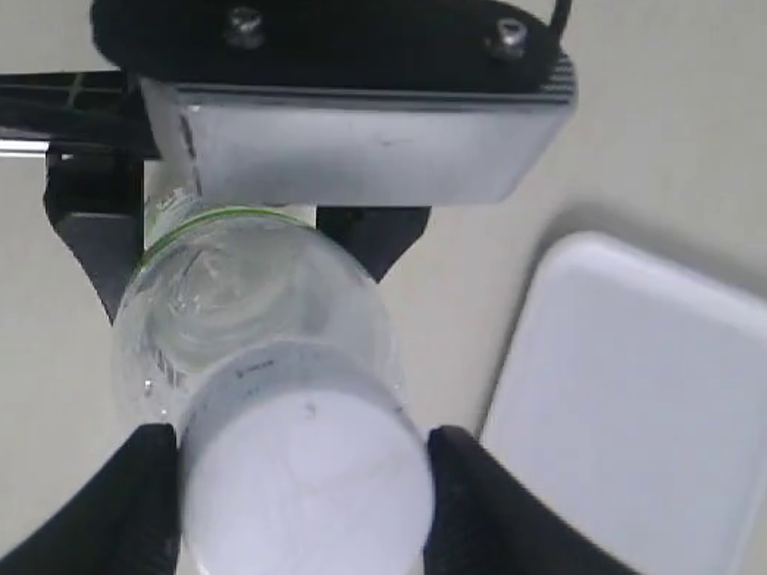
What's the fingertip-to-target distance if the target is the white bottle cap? ~0.013 meters
